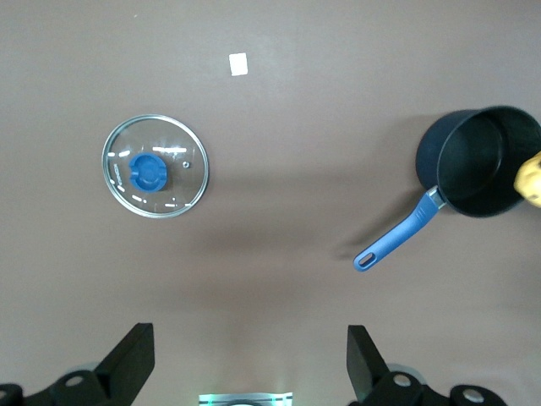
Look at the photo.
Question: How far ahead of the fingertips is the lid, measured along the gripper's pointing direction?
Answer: 33.6 cm

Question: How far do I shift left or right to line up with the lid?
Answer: left 16.8 cm

